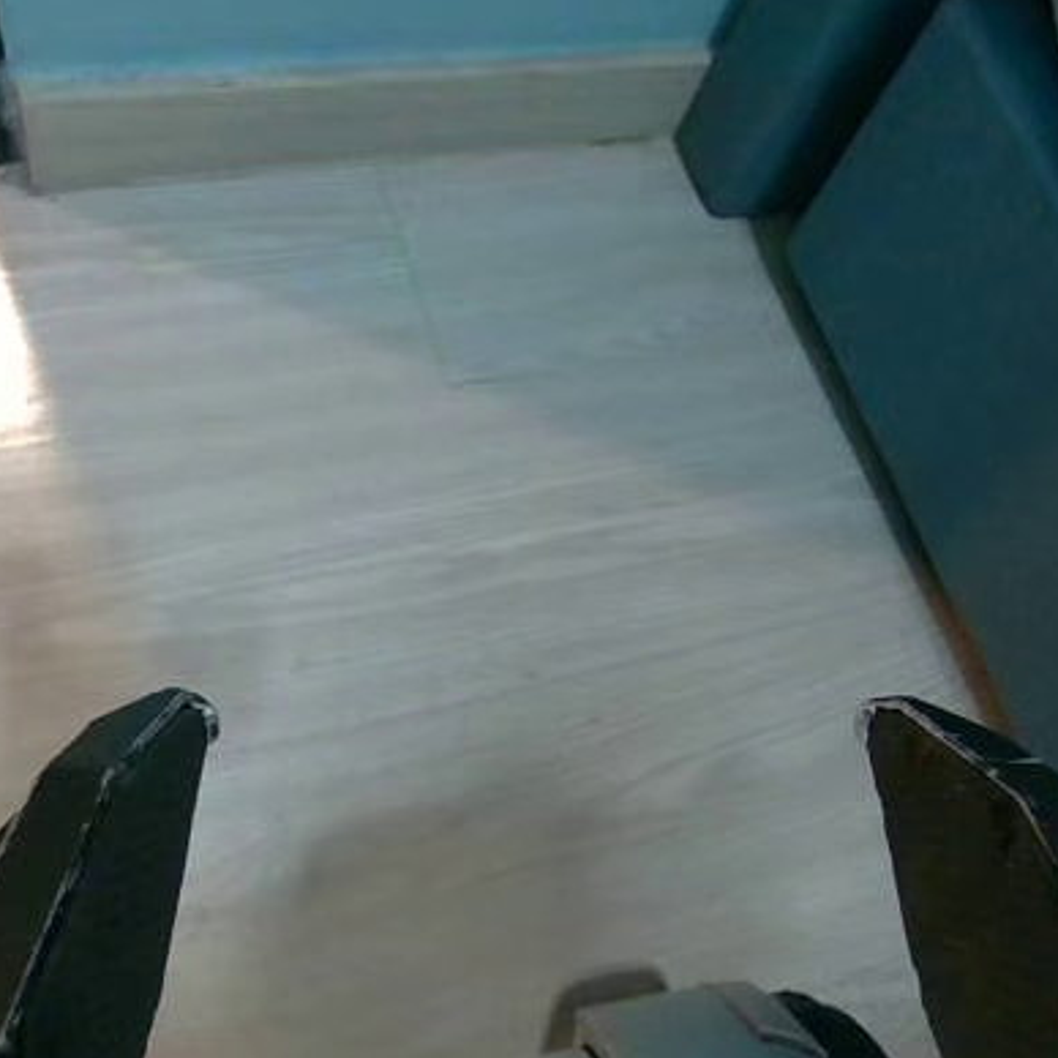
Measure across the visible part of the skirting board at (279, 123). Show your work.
Physical size ≈ 45.3 cm
Endpoints: (24, 134), (686, 107)
Size in the image = √((686 - 24)² + (134 - 107)²) = 663 px
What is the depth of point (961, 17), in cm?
57.6
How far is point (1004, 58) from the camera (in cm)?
56.4
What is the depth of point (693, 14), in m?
0.722
